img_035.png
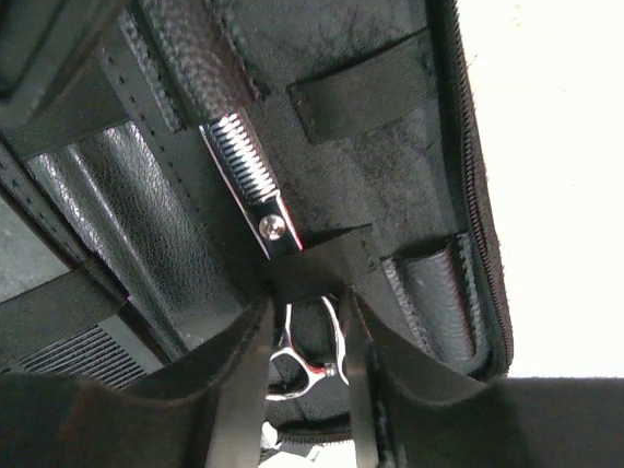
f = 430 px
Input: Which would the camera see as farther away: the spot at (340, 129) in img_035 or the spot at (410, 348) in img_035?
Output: spot at (340, 129) in img_035
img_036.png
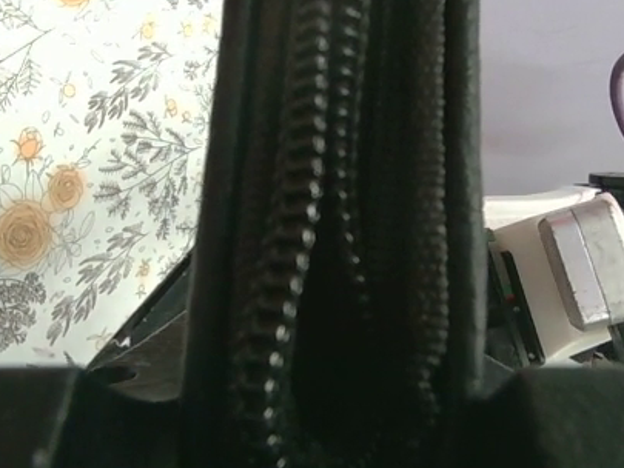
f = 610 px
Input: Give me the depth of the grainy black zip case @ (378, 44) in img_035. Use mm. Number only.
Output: 118
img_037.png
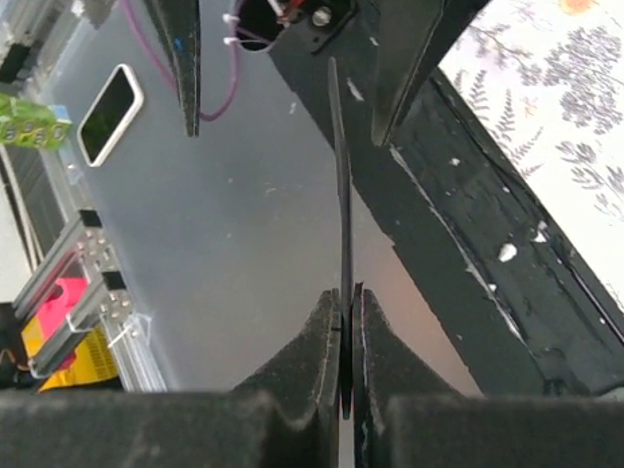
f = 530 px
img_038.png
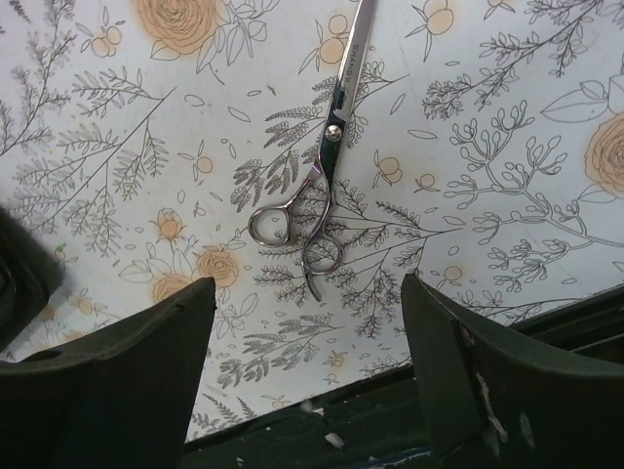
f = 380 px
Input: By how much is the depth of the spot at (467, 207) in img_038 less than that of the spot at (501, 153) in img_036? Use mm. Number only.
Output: 602
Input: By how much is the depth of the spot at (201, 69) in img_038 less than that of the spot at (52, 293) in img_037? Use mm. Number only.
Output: 684
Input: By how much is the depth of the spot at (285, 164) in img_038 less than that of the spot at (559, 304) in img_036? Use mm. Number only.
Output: 37
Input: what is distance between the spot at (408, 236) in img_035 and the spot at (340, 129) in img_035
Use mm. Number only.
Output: 45
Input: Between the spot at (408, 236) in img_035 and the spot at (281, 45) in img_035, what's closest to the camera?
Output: spot at (281, 45) in img_035
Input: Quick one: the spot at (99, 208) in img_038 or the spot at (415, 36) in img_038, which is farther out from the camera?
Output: spot at (99, 208) in img_038
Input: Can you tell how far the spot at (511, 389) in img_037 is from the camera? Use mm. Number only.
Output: 418
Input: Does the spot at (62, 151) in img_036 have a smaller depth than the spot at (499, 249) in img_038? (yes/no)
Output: No
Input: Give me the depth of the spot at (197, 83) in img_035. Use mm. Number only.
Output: 111
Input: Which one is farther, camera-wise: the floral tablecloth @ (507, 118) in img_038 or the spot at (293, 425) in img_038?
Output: spot at (293, 425) in img_038
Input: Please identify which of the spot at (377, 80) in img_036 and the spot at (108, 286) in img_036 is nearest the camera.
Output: spot at (377, 80) in img_036
